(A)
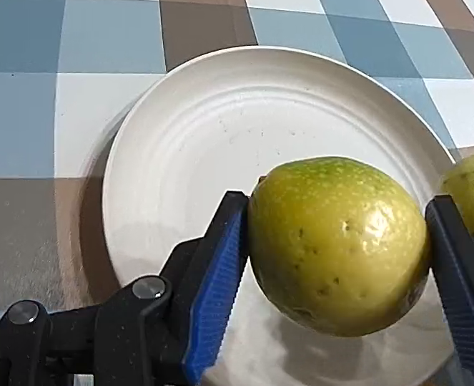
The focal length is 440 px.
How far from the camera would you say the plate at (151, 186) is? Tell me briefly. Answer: Estimated at 20.7 cm.
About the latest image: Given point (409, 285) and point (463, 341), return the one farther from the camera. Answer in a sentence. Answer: Point (409, 285), it's more distant.
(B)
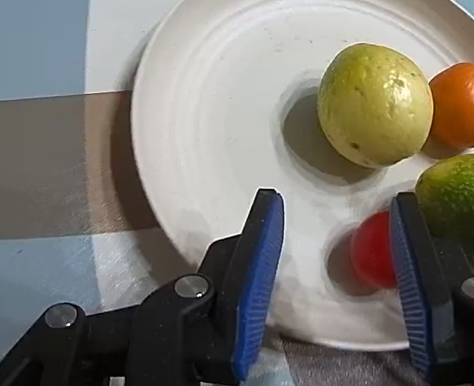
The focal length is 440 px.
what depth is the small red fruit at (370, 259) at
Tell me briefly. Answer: About 15.7 cm from the camera.
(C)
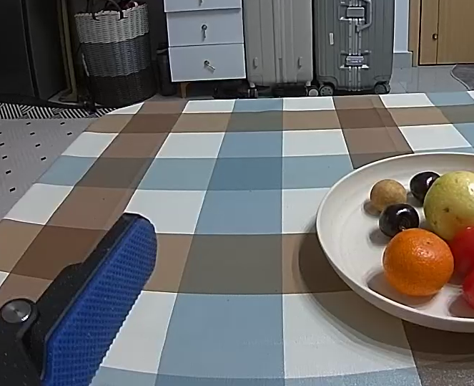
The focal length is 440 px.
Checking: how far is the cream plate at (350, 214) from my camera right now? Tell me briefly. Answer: Close to 30.8 cm.
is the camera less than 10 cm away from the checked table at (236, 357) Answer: nope
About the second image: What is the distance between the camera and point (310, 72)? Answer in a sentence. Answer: It's 20.5 cm away.
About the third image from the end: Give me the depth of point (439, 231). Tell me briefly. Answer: About 10.1 cm.
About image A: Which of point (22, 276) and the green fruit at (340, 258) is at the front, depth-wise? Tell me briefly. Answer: Going with the green fruit at (340, 258).
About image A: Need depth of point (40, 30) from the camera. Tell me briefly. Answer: Roughly 23.9 cm.
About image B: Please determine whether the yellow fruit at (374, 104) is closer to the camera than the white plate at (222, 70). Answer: yep
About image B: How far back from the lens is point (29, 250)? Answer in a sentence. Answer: It's roughly 16.7 cm from the lens.
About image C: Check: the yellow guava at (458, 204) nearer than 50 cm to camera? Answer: yep
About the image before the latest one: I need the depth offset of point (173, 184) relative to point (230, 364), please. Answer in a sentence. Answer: The gap is 8.9 cm.
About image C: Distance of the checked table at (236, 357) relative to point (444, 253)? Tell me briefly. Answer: Roughly 12.6 cm in a straight line.
